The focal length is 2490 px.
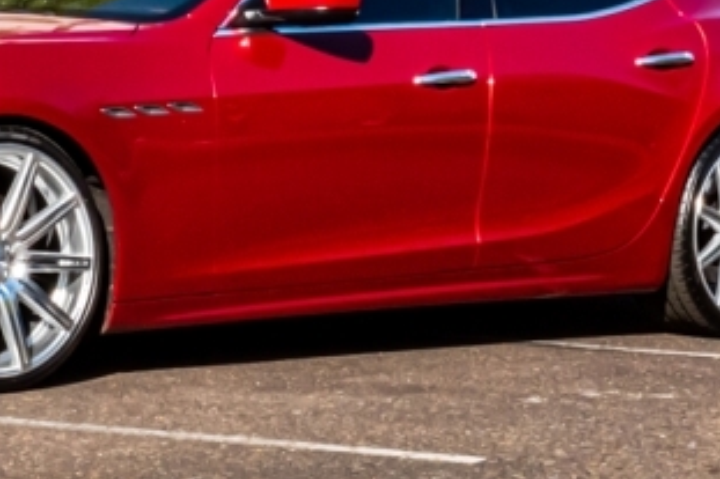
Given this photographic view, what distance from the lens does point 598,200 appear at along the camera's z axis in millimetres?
8712

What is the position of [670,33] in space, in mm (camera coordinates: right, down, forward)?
(1104, -736, 8980)

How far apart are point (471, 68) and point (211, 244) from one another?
1.20 meters

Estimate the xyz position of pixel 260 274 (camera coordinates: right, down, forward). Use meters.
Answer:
(-0.31, 0.11, 7.80)

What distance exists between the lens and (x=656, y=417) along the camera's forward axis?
288 inches

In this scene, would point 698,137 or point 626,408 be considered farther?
point 698,137

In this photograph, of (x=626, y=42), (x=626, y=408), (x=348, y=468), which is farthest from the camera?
(x=626, y=42)

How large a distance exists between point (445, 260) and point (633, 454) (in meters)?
1.77

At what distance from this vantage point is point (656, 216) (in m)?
8.90

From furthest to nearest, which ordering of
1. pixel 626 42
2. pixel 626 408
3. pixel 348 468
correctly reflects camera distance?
pixel 626 42 > pixel 626 408 > pixel 348 468

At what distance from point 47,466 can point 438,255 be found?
7.95ft

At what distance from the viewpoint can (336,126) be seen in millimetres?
7934

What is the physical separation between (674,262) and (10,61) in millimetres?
2886

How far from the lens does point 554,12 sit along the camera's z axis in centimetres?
869

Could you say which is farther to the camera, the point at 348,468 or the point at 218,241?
the point at 218,241

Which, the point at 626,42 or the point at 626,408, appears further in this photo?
the point at 626,42

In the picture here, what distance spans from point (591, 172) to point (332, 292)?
3.85 ft

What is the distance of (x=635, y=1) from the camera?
354 inches

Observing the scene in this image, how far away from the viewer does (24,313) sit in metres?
7.33

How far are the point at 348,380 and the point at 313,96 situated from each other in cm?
90

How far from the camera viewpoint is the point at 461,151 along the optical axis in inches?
326

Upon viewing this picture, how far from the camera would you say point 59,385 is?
7.52 meters

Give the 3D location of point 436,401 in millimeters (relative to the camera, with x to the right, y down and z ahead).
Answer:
(225, 480, 7465)
